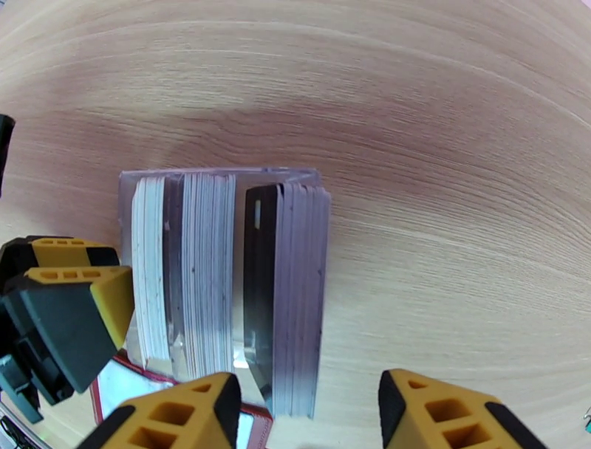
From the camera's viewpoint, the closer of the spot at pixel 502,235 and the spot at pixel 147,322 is the spot at pixel 147,322.
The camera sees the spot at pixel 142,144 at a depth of 17.4 cm.
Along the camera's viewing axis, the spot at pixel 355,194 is 17.2 cm out.
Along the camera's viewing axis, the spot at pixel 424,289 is 17.5 cm out.
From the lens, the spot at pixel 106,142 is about 17.5 cm away.
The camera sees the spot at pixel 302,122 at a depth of 16.9 cm.
